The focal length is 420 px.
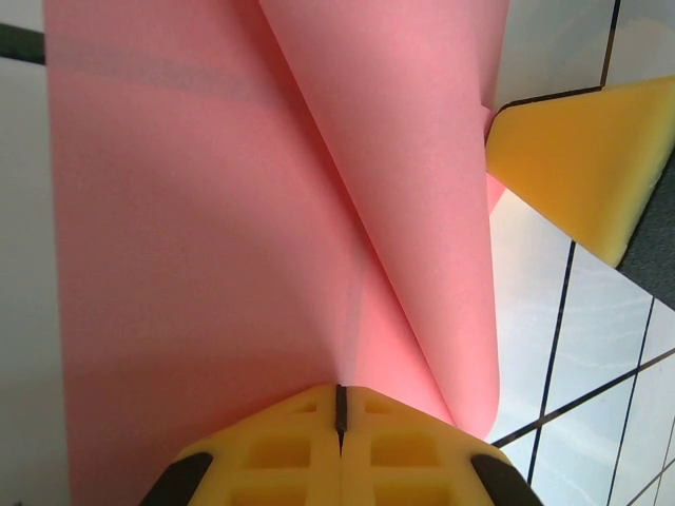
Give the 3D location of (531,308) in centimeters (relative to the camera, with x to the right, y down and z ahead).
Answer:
(6.6, 1.8, 14.1)

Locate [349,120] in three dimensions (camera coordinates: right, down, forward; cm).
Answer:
(0.2, -2.2, 6.9)

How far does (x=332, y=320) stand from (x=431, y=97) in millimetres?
48

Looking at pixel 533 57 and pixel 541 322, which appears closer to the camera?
pixel 533 57

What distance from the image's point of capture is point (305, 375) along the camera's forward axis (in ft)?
0.29

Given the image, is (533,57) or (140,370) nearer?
(140,370)

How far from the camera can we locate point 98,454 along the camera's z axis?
0.07m

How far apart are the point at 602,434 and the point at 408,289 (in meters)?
0.19

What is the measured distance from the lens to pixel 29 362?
0.195 ft

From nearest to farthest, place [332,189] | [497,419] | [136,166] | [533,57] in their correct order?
1. [136,166]
2. [332,189]
3. [533,57]
4. [497,419]

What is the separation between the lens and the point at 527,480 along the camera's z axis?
6.51 inches

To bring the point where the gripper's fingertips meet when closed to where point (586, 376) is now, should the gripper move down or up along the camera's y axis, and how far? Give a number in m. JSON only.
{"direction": "down", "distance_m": 0.019}

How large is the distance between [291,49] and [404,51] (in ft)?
0.06

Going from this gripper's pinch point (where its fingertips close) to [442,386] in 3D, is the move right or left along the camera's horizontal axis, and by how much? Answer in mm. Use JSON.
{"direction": "right", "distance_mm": 27}

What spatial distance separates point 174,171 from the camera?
0.211ft

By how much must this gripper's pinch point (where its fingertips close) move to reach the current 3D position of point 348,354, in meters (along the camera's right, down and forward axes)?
(0.002, -0.012, 0.001)

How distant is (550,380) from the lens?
16.0 cm

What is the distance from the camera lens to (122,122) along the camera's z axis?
0.197 ft

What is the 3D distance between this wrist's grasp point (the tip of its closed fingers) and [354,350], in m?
0.01

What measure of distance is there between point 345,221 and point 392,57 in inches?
1.29

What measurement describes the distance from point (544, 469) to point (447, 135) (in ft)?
0.54

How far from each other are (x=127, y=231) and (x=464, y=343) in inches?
3.00

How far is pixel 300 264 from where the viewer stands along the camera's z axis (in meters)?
0.08

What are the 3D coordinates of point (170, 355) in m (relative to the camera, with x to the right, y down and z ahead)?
(-0.028, 0.017, 0.071)

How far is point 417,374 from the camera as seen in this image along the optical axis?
10.9cm

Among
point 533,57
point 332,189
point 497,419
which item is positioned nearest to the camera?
point 332,189

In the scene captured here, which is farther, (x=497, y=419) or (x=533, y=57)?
(x=497, y=419)
